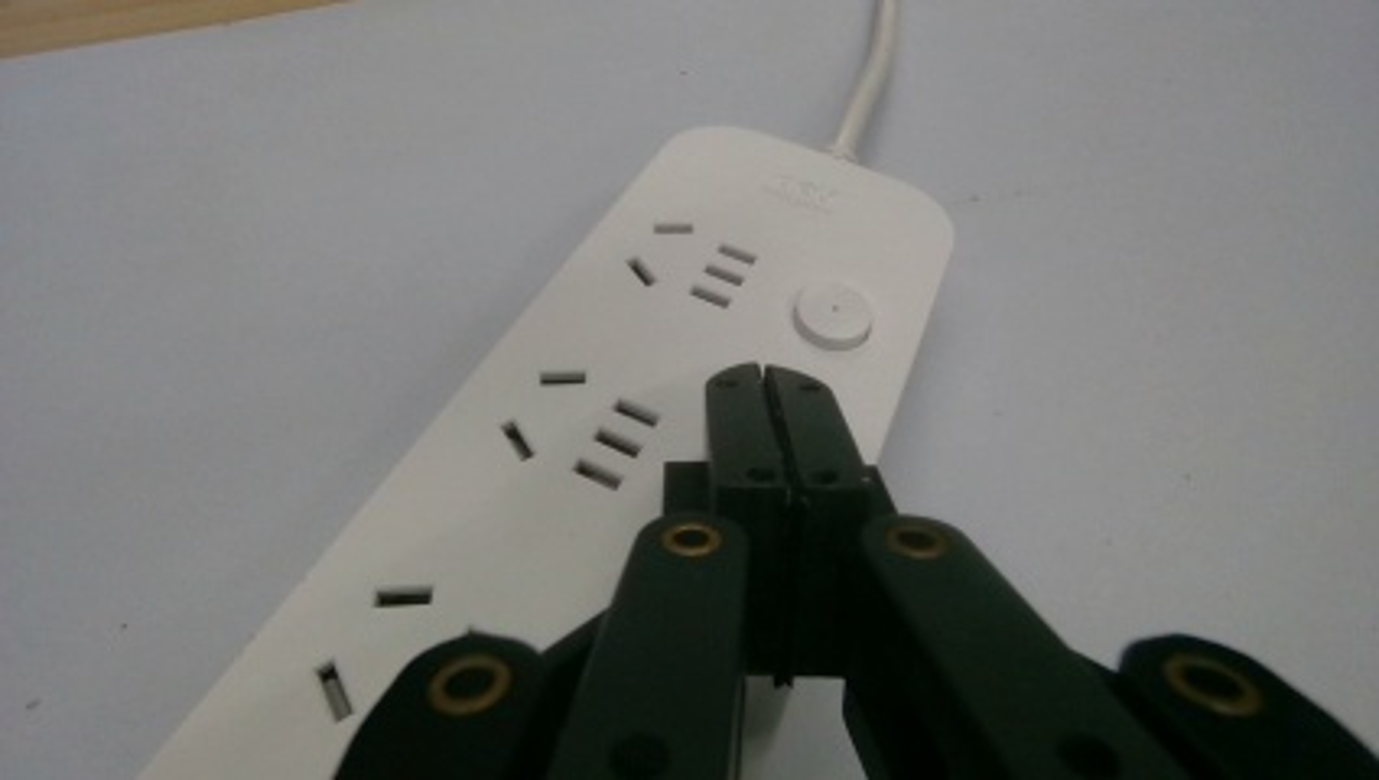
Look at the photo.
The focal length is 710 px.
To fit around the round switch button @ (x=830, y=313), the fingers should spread 0.5 in.
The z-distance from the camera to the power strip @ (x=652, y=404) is 4.6 in.
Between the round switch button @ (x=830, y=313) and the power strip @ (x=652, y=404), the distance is 1.5 in.
